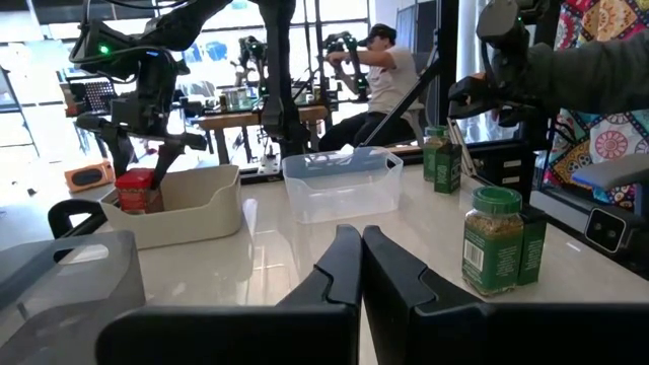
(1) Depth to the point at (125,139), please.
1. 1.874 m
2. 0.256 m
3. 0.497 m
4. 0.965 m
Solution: 3
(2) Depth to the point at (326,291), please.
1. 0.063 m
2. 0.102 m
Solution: 1
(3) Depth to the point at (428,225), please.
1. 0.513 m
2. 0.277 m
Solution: 1
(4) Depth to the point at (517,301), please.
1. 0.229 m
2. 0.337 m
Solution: 2
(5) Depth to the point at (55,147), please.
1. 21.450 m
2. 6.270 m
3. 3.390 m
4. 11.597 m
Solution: 3
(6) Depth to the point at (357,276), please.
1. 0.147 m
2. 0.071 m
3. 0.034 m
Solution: 2
